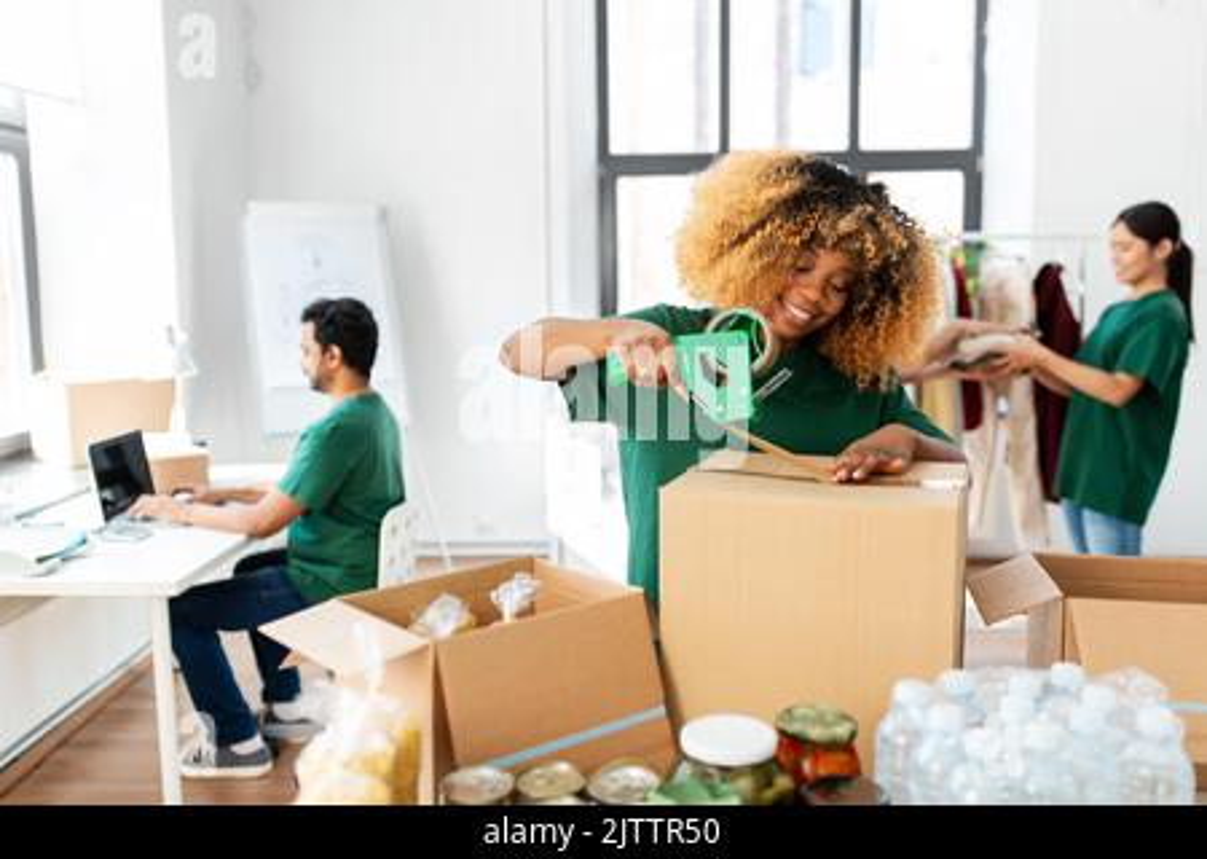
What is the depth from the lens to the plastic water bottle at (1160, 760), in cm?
87.8
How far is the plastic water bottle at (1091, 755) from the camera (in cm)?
85.3
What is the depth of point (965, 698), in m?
0.940
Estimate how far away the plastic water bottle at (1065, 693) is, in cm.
94.3
